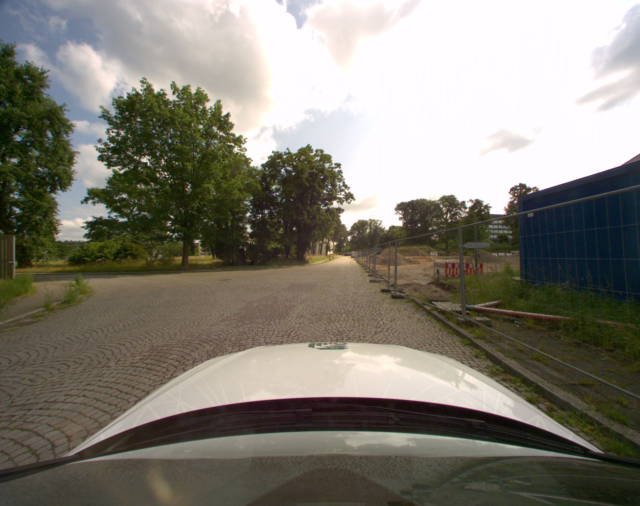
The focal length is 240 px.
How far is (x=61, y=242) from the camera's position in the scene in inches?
1343

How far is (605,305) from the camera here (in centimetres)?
416

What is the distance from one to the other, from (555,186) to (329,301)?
22.2ft

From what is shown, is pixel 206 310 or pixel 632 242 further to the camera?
pixel 206 310

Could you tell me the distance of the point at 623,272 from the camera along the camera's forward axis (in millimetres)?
4772

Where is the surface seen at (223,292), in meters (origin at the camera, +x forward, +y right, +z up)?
(9.77, -4.13, -1.64)

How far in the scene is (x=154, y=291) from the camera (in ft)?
37.2

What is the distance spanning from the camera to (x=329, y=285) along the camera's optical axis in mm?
11003

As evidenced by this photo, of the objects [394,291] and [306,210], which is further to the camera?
[306,210]

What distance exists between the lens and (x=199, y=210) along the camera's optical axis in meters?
26.3

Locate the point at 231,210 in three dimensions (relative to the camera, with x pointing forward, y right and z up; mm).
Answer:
(30847, -11925, 5242)

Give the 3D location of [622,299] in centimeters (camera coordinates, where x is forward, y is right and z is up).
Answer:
(410, 510, -80)

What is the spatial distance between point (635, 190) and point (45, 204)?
4569 centimetres

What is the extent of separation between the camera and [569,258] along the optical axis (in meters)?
5.90

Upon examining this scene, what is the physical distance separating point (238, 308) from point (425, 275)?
14.0m

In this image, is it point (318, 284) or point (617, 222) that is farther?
point (318, 284)

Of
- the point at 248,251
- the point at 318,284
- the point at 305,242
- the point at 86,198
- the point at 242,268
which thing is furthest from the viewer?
the point at 86,198

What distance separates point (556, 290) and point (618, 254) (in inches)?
53.3

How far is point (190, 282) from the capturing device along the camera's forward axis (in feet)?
47.0

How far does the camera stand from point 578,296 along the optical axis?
15.8 feet

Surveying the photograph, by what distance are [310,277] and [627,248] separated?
475 inches

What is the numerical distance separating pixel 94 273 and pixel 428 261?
45878 millimetres

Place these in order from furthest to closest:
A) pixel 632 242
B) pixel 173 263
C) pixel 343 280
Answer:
pixel 173 263 → pixel 343 280 → pixel 632 242
